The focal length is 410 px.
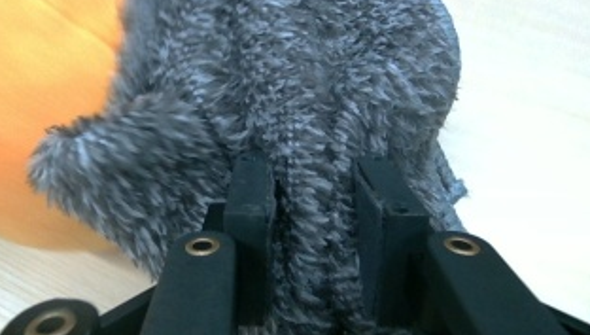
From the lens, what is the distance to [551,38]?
10.80 inches

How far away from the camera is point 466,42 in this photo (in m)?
0.27

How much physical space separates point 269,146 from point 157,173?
26 millimetres

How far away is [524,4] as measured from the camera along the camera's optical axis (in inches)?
11.39

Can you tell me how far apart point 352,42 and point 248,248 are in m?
0.07

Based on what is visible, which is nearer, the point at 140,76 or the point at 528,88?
the point at 140,76

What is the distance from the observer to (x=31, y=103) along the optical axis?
119 mm

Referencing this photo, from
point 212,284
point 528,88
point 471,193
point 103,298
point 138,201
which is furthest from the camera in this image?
point 528,88

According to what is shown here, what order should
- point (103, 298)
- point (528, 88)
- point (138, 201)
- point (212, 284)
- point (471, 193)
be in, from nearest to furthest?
point (212, 284), point (138, 201), point (103, 298), point (471, 193), point (528, 88)

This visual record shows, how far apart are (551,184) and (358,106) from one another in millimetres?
169

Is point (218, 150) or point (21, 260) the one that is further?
point (21, 260)

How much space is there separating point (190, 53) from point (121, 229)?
0.153 ft

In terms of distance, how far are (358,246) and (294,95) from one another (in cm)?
3.7

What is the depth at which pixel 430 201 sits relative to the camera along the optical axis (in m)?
0.12

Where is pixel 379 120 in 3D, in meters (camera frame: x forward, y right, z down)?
(0.102, 0.020, -0.012)

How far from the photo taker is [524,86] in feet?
0.83

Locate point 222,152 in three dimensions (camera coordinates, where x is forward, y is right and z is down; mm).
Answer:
(95, -17, -4)

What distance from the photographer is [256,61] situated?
9.9 cm

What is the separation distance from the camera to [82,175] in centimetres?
8.4

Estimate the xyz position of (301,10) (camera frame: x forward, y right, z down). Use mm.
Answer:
(111, 2, -43)

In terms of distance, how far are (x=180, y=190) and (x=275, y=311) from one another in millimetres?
34

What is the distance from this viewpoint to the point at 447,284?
0.207ft

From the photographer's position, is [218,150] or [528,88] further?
[528,88]
